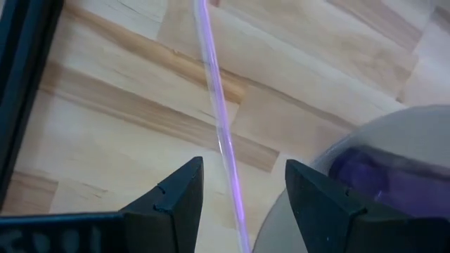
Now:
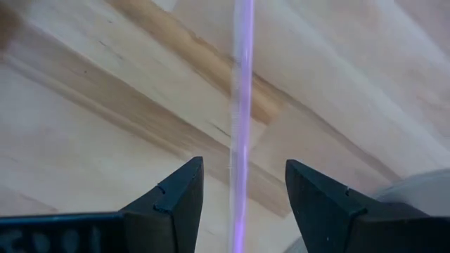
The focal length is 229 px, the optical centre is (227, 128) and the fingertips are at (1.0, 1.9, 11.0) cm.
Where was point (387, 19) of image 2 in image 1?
[314, 9]
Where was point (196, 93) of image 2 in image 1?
[183, 91]
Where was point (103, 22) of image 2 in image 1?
[113, 57]
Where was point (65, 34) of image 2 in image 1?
[91, 69]
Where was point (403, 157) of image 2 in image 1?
[354, 109]
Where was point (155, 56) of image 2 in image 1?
[150, 71]
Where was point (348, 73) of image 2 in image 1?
[293, 54]
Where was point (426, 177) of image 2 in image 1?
[379, 122]
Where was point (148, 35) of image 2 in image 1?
[143, 59]
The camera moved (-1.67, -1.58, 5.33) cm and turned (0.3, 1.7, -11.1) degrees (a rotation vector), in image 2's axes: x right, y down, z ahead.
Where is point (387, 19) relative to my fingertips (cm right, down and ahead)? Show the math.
Match in image 1: (314, 9)
Lens distortion: small
Corrected for the turn = (314, 9) rotated by (-0.3, -1.7, 11.1) degrees = (327, 30)
Disparity in x = 327 − 387 = -60 px
Pixels from centre = 327 − 227 = 100 px
Depth = (focal length × move right − pixels from centre × move ahead) ÷ disparity = (229 × (-1.67) − 100 × 5.33) ÷ (-60) = (-382.43 − 533) ÷ (-60) = -915.43 ÷ (-60) = 15.3 cm
Right of the camera ≈ 10.9 cm
Down from the camera ≈ -7.4 cm
Offset = (right, down, depth) − fingertips = (10.9, -7.4, 15.3) − (1.0, 1.9, 11.0) = (9.9, -9.3, 4.3) cm
Between the fingers? no
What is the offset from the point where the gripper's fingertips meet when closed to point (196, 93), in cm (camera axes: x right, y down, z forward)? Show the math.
Match in image 1: (183, 91)
Lens distortion: small
Corrected for the turn = (183, 91) rotated by (-0.3, -1.7, 11.1) degrees = (184, 84)
Disparity in x = 184 − 196 = -12 px
Pixels from centre = 184 − 227 = -43 px
Depth = (focal length × move right − pixels from centre × move ahead) ÷ disparity = (229 × (-1.67) − (-43) × 5.33) ÷ (-12) = (-382.43 − (-229.19)) ÷ (-12) = -153.24 ÷ (-12) = 12.8 cm
Right of the camera = (x − centre x) × depth ÷ focal length = (196 − 227) × 12.8 ÷ 229 = -1.7 cm
Down from the camera = (y − centre y) × depth ÷ focal length = (93 − 128) × 12.8 ÷ 229 = -2.0 cm
Offset = (right, down, depth) − fingertips = (-1.7, -2.0, 12.8) − (1.0, 1.9, 11.0) = (-2.7, -3.9, 1.8) cm
Between the fingers? no
